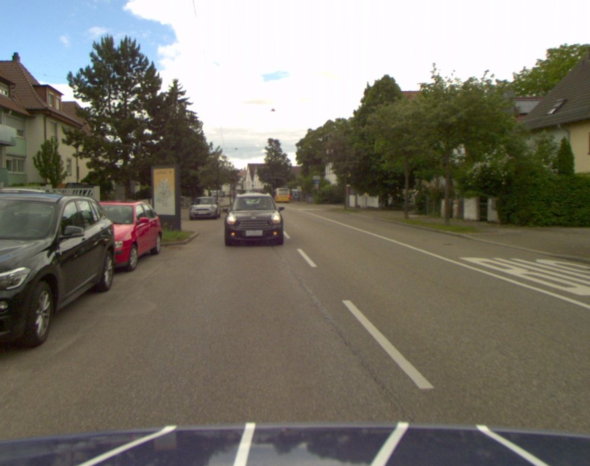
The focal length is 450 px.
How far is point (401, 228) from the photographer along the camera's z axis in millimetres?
22897

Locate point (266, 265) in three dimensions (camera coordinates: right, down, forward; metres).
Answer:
(-0.77, 0.76, 10.75)

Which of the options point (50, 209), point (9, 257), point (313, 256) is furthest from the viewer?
point (313, 256)

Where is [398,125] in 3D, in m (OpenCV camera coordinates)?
(4.98, -5.45, 22.90)

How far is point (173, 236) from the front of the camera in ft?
47.2

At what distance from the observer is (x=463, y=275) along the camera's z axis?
10.0 m

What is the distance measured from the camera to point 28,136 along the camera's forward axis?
32.4 metres

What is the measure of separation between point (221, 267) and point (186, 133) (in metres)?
49.8

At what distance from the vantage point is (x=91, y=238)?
659cm

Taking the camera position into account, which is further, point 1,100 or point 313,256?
point 1,100

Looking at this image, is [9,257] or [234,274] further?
[234,274]

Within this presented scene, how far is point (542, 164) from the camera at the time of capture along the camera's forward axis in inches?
769

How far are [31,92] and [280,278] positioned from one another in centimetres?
3435

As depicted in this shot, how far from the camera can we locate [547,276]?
10221mm

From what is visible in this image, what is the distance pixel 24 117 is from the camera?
104 ft

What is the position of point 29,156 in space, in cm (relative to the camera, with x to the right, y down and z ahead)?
(-2078, -586, 3260)

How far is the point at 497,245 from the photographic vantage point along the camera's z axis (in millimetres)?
15590

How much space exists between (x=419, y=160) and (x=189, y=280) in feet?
66.7

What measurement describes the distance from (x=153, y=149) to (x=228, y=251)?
19.2 meters

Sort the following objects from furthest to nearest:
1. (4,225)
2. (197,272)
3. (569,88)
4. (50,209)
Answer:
1. (569,88)
2. (197,272)
3. (50,209)
4. (4,225)

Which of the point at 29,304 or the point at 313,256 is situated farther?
the point at 313,256

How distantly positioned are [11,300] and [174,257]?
7593 millimetres

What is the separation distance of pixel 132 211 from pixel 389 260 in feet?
21.4
